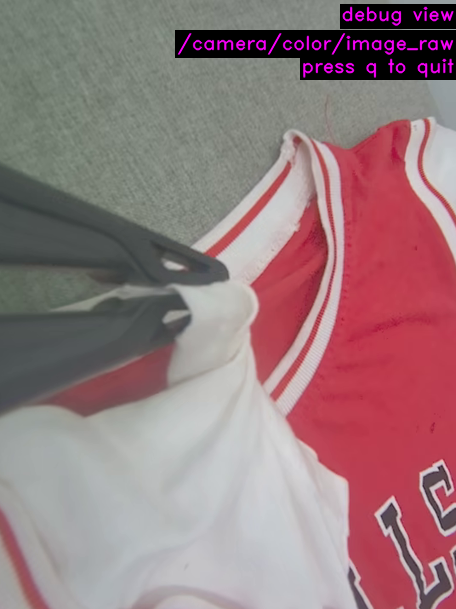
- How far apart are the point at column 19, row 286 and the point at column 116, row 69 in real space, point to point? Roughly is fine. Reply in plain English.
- About 3in, straight-line.
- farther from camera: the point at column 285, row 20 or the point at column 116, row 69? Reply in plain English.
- The point at column 285, row 20 lies farther out.
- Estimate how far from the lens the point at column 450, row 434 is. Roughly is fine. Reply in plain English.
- Roughly 8in from the viewpoint.
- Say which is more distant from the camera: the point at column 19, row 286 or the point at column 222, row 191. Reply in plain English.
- The point at column 222, row 191 is further away.
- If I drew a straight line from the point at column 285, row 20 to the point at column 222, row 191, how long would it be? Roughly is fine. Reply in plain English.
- That's roughly 4in.
